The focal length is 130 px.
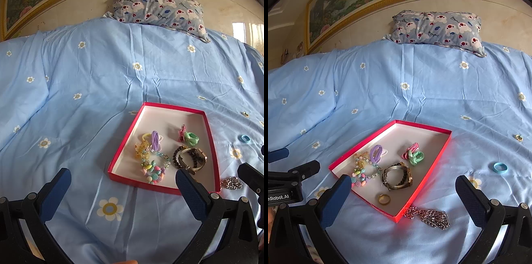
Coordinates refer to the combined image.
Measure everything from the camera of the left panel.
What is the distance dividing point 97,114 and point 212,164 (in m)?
0.39

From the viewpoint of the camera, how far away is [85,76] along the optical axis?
1.870 ft

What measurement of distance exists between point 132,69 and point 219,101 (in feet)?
1.39

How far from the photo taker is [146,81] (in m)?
0.55

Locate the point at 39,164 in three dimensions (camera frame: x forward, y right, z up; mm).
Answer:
(278, -262, -92)

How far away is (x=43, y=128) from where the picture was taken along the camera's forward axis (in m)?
0.41

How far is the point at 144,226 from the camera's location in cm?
15.5

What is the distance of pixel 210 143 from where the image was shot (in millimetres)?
266

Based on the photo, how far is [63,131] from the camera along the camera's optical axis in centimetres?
38.4

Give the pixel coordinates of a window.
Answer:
(239, 32)

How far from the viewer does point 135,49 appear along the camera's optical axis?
51.4 centimetres

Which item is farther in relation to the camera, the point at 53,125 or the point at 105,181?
the point at 53,125

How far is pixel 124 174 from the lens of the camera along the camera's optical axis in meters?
0.24

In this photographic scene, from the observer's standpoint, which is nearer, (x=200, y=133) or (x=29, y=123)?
(x=200, y=133)

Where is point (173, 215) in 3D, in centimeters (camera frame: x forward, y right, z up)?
(16.3, 7.0, -13.6)

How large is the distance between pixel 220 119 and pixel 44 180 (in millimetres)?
560

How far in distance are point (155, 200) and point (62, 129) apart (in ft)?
1.23
